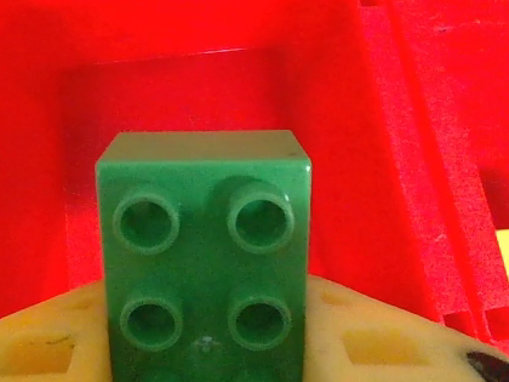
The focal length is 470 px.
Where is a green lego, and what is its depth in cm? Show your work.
Location: (205, 209)
Edge pixels: (106, 275), (304, 275)
Size in the image = 304 - 106 = 198 px
Actual size ≈ 3.1 cm
Distance from the camera = focal length · actual size / size in the image = 470 · 3.1 / 198 = 7.4 cm
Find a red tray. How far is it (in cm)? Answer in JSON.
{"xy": [416, 45], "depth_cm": 12.8}
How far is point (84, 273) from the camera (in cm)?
17.9
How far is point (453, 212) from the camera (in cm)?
11.5
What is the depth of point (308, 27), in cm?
16.8
